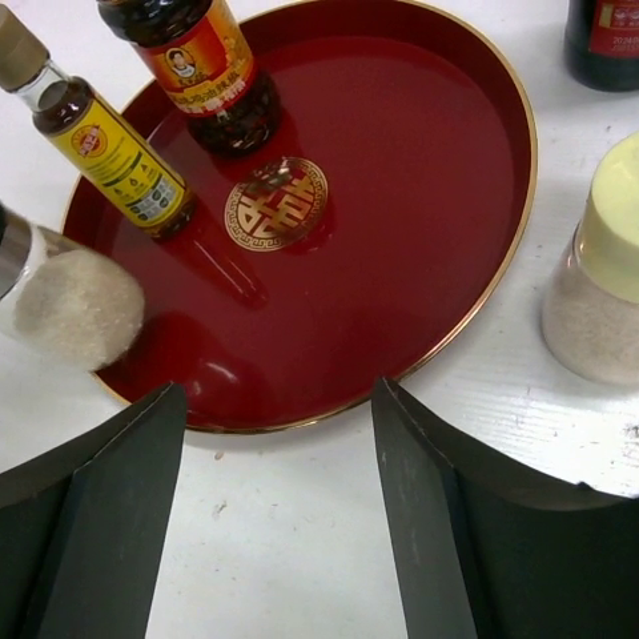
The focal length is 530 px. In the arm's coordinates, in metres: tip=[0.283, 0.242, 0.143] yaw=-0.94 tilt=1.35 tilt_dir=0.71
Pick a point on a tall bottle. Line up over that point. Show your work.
Tall bottle: pixel (191, 40)
Where the gripper would land: (376, 469)
Gap right in the picture ~ -0.058 m
Gap up in the picture ~ 0.210 m
Picture right, in the arm's axes = (cos(yaw), sin(yaw)) = (cos(-0.94), sin(-0.94)) = (0.590, -0.808)
Picture up, in the arm's axes = (-sin(yaw), cos(yaw)) = (0.808, 0.590)
Move = gap right * picture right + gap up * picture up = -0.058 * (0.590, -0.808) + 0.210 * (0.808, 0.590) = (0.135, 0.171) m
New position = tip + move = (0.283, 0.242) + (0.135, 0.171) = (0.418, 0.413) m
Distance to move = sqrt(0.135**2 + 0.171**2) = 0.218 m
Lined up to begin with (within 0.02 m)? 0.218 >= 0.02, so no
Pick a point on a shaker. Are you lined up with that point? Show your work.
Shaker: pixel (631, 298)
Where the gripper would land: (376, 469)
Gap right in the picture ~ 0.104 m
Gap up in the picture ~ 0.031 m
Picture right, in the arm's axes = (cos(yaw), sin(yaw)) = (cos(-0.94), sin(-0.94)) = (0.590, -0.808)
Picture up, in the arm's axes = (-sin(yaw), cos(yaw)) = (0.808, 0.590)
Move = gap right * picture right + gap up * picture up = 0.104 * (0.590, -0.808) + 0.031 * (0.808, 0.590) = (0.086, -0.066) m
New position = tip + move = (0.283, 0.242) + (0.086, -0.066) = (0.369, 0.176) m
Distance to move = sqrt(0.086**2 + (-0.066)**2) = 0.108 m
Lined up (within 0.02 m)? 0.108 >= 0.02, so no
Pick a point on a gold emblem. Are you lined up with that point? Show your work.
Gold emblem: pixel (273, 209)
Where the gripper would land: (376, 469)
Gap right in the picture ~ -0.050 m
Gap up in the picture ~ 0.162 m
Picture right, in the arm's axes = (cos(yaw), sin(yaw)) = (cos(-0.94), sin(-0.94)) = (0.590, -0.808)
Picture up, in the arm's axes = (-sin(yaw), cos(yaw)) = (0.808, 0.590)
Move = gap right * picture right + gap up * picture up = -0.050 * (0.590, -0.808) + 0.162 * (0.808, 0.590) = (0.101, 0.136) m
New position = tip + move = (0.283, 0.242) + (0.101, 0.136) = (0.384, 0.378) m
Distance to move = sqrt(0.101**2 + 0.136**2) = 0.169 m
Lined up (within 0.02 m)? 0.169 >= 0.02, so no
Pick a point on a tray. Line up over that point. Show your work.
Tray: pixel (406, 136)
Where the gripper would land: (376, 469)
Gap right in the picture ~ 0.037 m
Gap up in the picture ~ 0.191 m
Picture right, in the arm's axes = (cos(yaw), sin(yaw)) = (cos(-0.94), sin(-0.94)) = (0.590, -0.808)
Picture up, in the arm's axes = (-sin(yaw), cos(yaw)) = (0.808, 0.590)
Move = gap right * picture right + gap up * picture up = 0.037 * (0.590, -0.808) + 0.191 * (0.808, 0.590) = (0.176, 0.083) m
New position = tip + move = (0.283, 0.242) + (0.176, 0.083) = (0.459, 0.325) m
Distance to move = sqrt(0.176**2 + 0.083**2) = 0.195 m
Lined up to begin with (within 0.02 m)? 0.195 >= 0.02, so no
